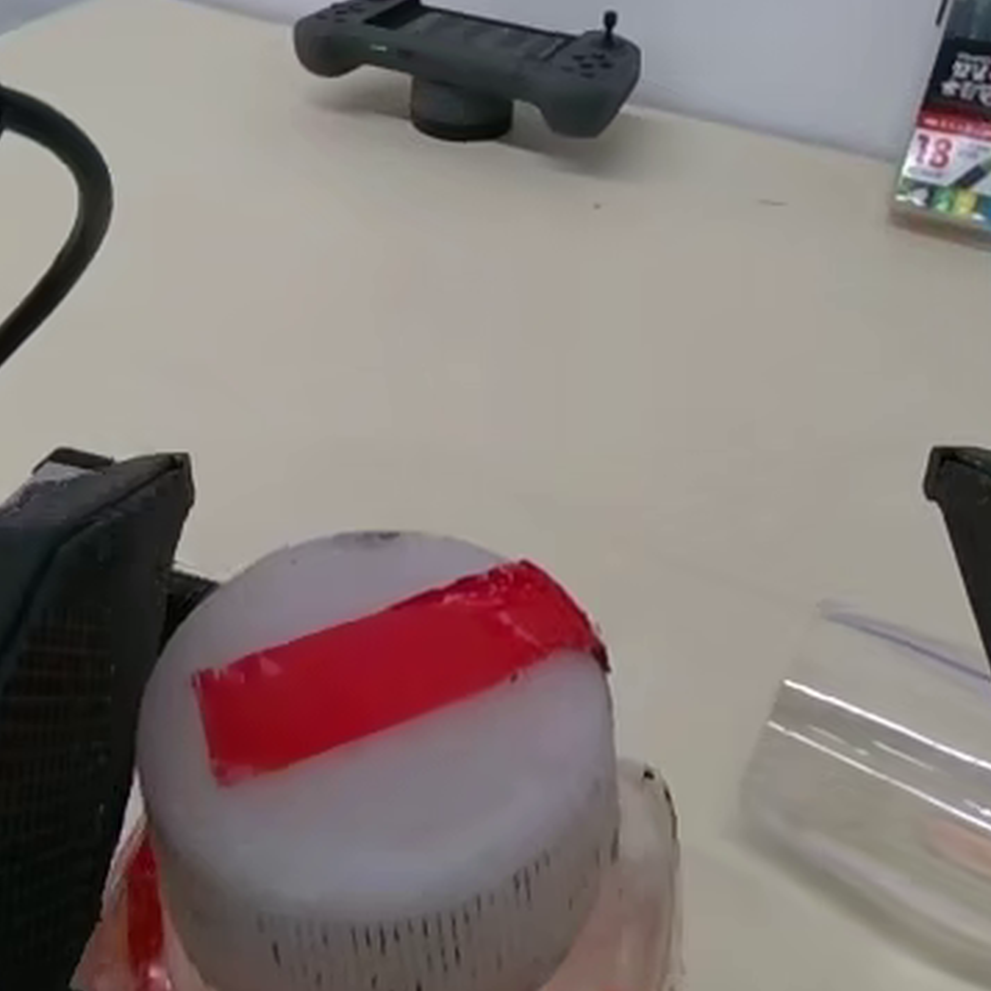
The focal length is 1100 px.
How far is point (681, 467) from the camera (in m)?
0.419
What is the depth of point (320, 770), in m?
0.087
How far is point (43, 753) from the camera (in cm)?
6.8
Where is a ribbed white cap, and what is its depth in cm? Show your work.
Location: (378, 786)
Opposite edges: (145, 805), (616, 778)
Span in pixels = √((616 − 145)² + (805 − 778)²) = 472 px
Real span ≈ 3.8 cm
Depth = focal length × real span / span in pixels = 1100 × 3.8 / 472 = 8.9 cm
